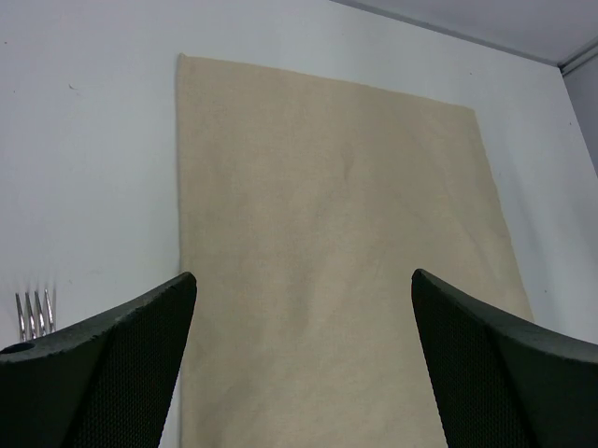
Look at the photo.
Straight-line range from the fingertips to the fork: 28.5 cm.
